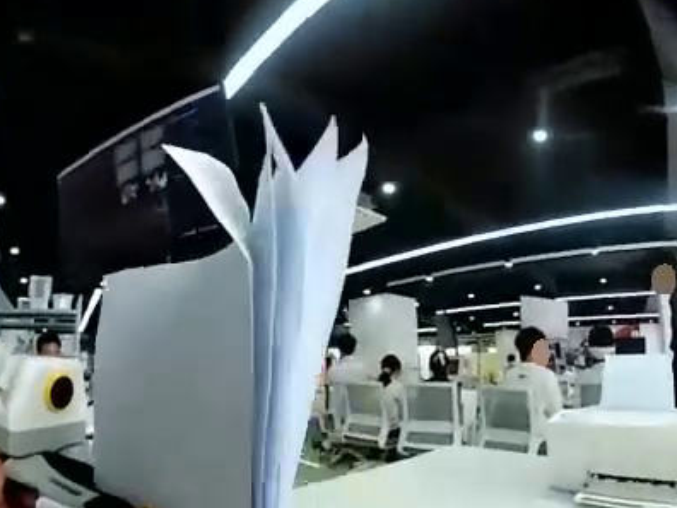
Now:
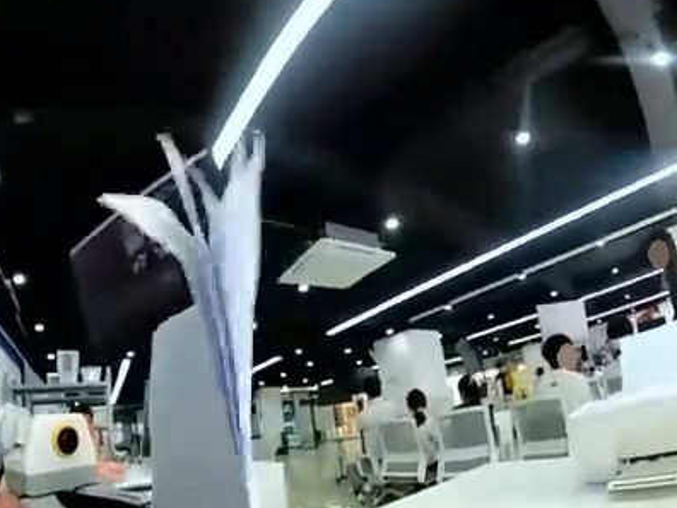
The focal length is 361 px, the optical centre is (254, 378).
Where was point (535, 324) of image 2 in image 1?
[514, 312]
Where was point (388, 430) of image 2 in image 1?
[355, 390]
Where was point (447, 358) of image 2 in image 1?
[420, 327]
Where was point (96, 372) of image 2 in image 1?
[68, 299]
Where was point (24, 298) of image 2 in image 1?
[2, 220]
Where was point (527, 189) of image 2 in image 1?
[531, 185]
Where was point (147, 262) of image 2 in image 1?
[138, 194]
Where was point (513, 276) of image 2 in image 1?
[500, 262]
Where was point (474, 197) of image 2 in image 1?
[477, 179]
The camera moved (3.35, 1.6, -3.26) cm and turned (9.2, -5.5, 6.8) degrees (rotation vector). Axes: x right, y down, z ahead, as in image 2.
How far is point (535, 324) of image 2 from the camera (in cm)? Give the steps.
In image 1: (514, 312)
Lens distortion: too large to triangulate
Depth ~ 468.1 cm
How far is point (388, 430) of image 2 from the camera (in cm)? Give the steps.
In image 1: (355, 390)
Lens distortion: too large to triangulate
Depth ~ 302.6 cm
